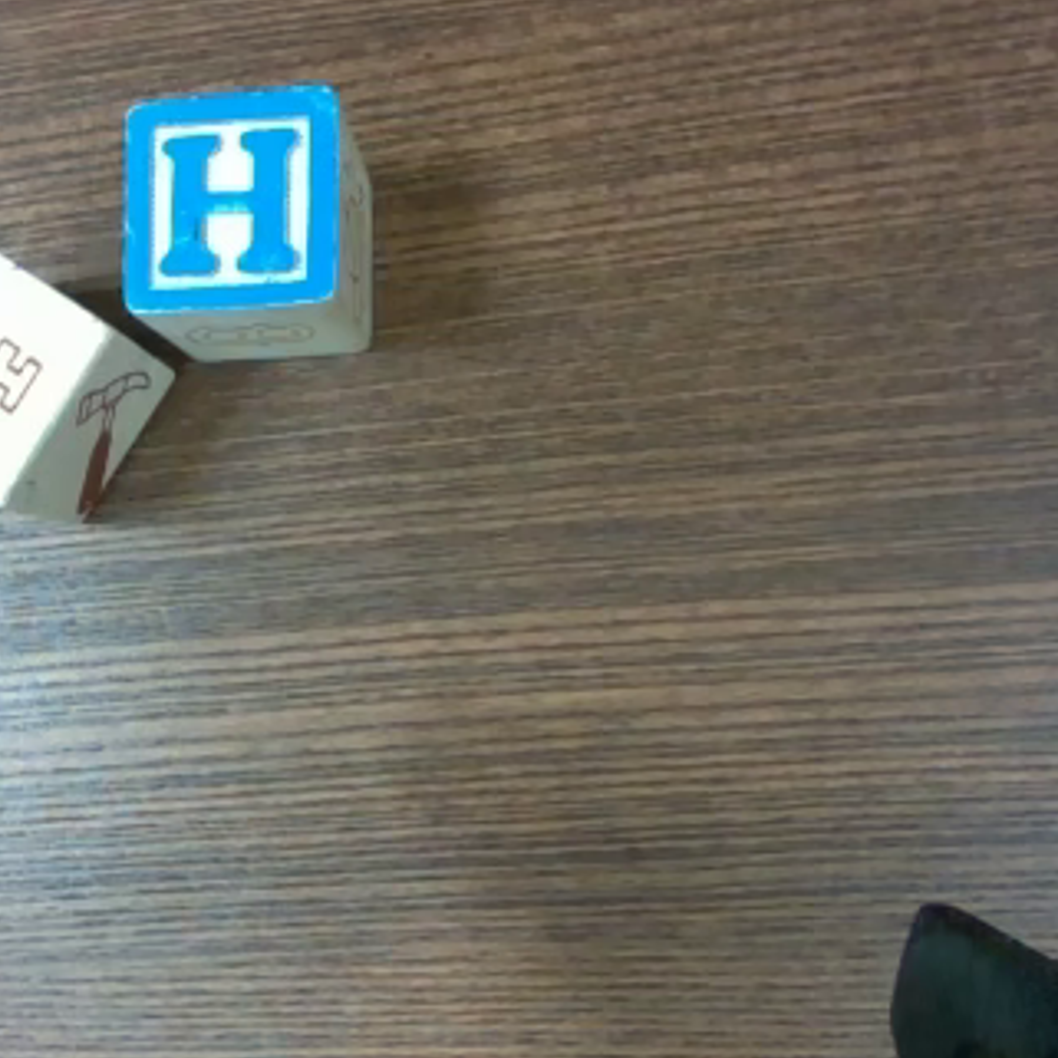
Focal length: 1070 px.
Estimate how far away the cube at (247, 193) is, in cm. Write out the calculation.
Physical size ~ 3.8 cm
Edges: (247, 93), (247, 357)
Size in pixels = 357 - 93 = 264 px
Depth = focal length * physical size / size in pixels = 1070 * 3.8 / 264 = 15.4 cm
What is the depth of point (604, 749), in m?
0.166
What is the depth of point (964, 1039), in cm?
8.4
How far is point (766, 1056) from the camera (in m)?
0.160
